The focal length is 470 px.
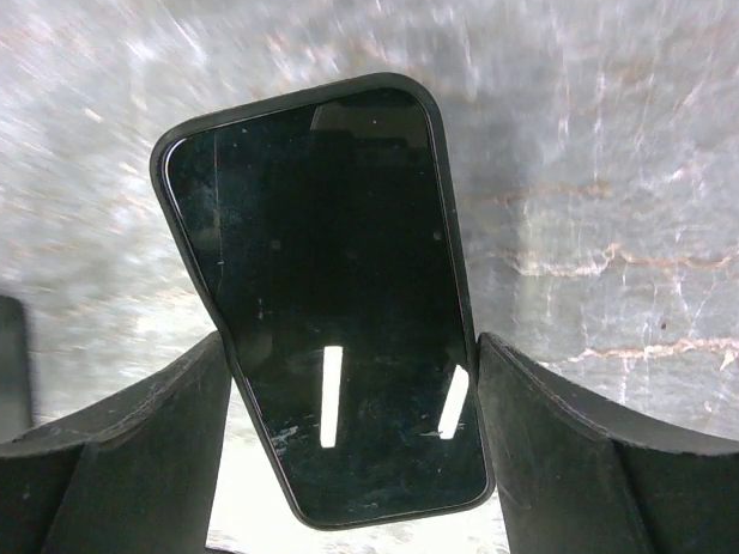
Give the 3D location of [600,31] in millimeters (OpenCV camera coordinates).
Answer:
(83, -88, 166)

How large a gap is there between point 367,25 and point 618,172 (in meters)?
0.110

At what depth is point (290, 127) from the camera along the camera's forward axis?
0.111 meters

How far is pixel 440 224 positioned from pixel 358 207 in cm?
2.1

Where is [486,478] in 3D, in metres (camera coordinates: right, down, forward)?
(0.039, 0.067, 0.156)

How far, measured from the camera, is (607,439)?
0.226 ft

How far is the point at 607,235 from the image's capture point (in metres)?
0.183

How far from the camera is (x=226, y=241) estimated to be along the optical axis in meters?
0.123

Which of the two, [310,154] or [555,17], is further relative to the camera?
[555,17]

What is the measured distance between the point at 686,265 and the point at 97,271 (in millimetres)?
255

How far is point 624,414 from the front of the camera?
0.084 m

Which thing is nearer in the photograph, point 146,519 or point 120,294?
point 146,519

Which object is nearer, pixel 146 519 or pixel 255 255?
pixel 146 519

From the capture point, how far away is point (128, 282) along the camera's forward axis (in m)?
0.219

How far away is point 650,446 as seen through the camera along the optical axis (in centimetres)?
6.0

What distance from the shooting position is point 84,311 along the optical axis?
0.743ft

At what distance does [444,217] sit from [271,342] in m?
0.061
